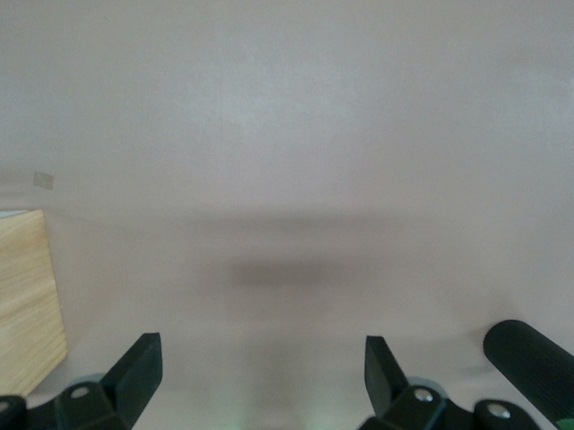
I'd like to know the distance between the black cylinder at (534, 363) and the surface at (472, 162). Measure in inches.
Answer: ~12.3 inches.
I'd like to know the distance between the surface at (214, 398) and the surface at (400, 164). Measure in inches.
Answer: ~20.4 inches.
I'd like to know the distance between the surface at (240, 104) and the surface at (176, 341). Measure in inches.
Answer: ~16.2 inches.
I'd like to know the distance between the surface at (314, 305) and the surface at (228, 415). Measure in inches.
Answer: ~10.4 inches.
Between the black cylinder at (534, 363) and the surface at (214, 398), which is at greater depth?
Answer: The surface at (214, 398).
